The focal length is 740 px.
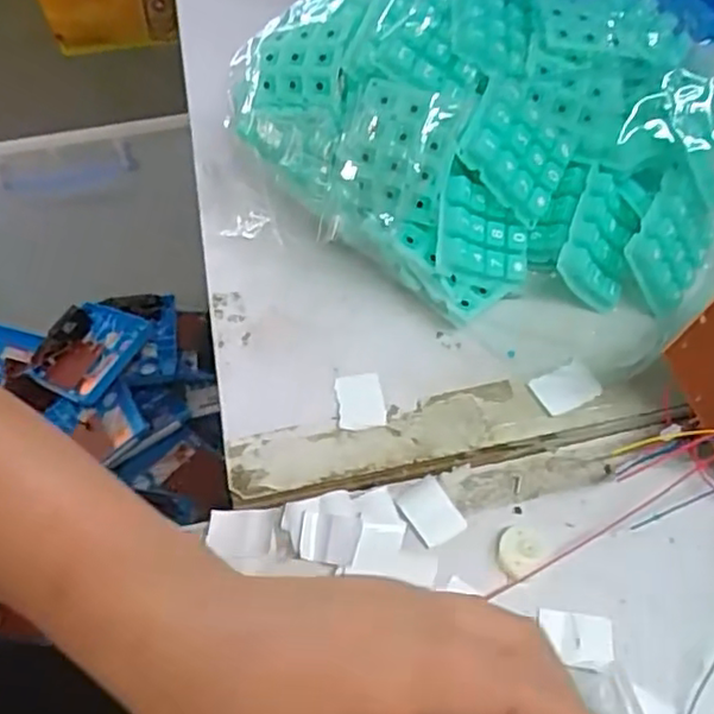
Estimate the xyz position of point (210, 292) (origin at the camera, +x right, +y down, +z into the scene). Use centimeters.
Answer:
(-7.5, -3.3, 38.2)

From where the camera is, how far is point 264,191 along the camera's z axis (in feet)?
1.235

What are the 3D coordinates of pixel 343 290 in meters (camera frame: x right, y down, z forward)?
(-0.007, -0.034, 0.375)

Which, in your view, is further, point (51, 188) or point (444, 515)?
point (51, 188)

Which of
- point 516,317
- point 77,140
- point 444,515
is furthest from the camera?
point 77,140

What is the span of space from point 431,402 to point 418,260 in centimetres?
6.6

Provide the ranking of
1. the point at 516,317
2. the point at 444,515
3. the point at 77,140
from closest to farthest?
the point at 444,515, the point at 516,317, the point at 77,140

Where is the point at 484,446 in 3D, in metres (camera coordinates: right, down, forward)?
(0.057, 0.040, 0.328)

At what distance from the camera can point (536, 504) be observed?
32.7 cm

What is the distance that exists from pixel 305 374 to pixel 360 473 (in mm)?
56

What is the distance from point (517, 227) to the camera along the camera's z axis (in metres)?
0.356

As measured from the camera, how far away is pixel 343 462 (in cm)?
32.7

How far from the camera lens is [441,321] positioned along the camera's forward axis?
1.181 ft

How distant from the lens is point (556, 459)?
336 millimetres

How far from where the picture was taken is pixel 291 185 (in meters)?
0.363

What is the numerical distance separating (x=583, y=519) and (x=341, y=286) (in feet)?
0.526

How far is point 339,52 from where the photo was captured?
13.66 inches

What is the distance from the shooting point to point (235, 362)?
35.9cm

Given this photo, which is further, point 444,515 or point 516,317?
point 516,317

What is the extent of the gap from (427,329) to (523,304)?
5.0 cm

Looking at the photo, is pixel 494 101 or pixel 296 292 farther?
pixel 296 292

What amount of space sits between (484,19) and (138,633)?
0.305 metres

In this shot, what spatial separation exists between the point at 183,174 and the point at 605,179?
719mm
